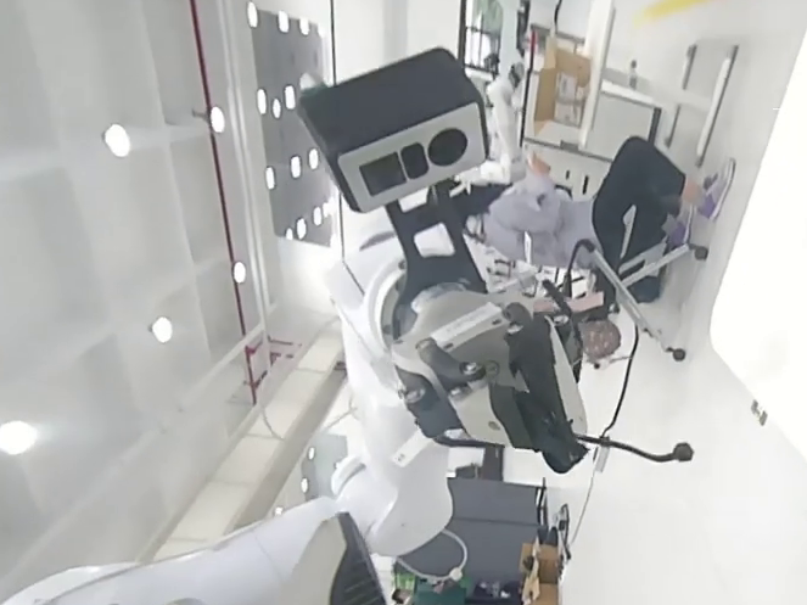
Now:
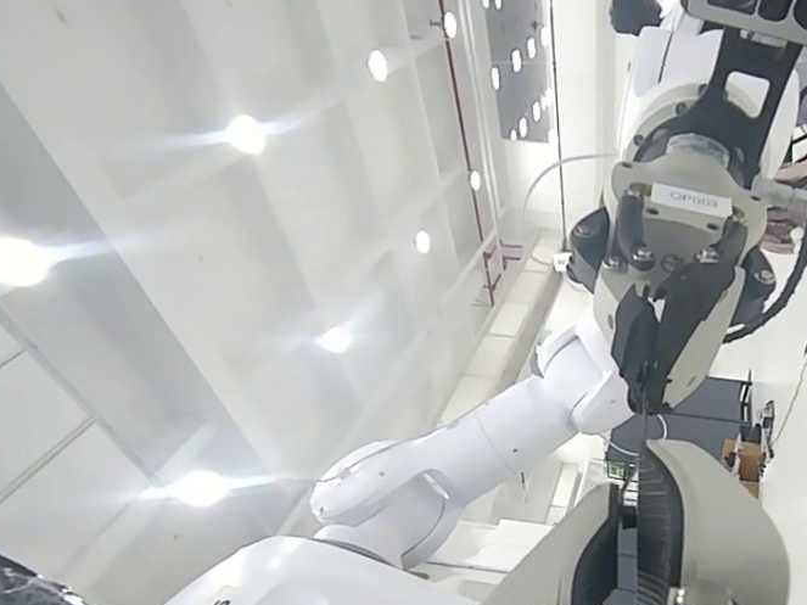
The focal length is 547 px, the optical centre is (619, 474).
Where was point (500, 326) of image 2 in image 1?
[264, 427]
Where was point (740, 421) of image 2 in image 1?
[537, 525]
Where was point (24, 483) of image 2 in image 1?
out of view
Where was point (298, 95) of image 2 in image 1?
out of view
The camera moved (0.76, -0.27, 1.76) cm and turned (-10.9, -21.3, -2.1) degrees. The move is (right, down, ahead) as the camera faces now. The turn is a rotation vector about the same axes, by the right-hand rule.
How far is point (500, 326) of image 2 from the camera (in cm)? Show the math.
Match in image 1: (264, 427)
Lens distortion: small
Corrected for the turn = (264, 427) rotated by (10.9, 21.3, 2.1) degrees = (503, 325)
Disparity in x = 503 - 500 = 3 px, too small to triangulate
Depth ~ 695.6 cm
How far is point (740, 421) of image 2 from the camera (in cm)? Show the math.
Match in image 1: (537, 525)
Lens distortion: small
Corrected for the turn = (537, 525) rotated by (10.9, 21.3, 2.1) degrees = (744, 420)
Disparity in x = 744 - 740 = 4 px, too small to triangulate
Depth ~ 475.6 cm
